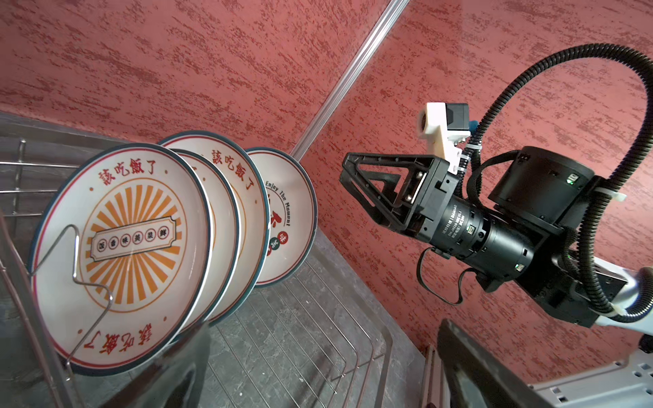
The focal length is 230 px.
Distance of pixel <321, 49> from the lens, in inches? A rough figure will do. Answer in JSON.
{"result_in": 26}
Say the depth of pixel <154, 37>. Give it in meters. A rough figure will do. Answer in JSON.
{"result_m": 0.41}
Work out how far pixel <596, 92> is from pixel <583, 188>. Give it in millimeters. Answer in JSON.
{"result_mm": 562}
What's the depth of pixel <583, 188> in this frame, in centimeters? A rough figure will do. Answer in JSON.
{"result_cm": 20}
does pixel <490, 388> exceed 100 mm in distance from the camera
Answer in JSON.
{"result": false}
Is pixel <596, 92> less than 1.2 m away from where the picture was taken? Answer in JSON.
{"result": true}
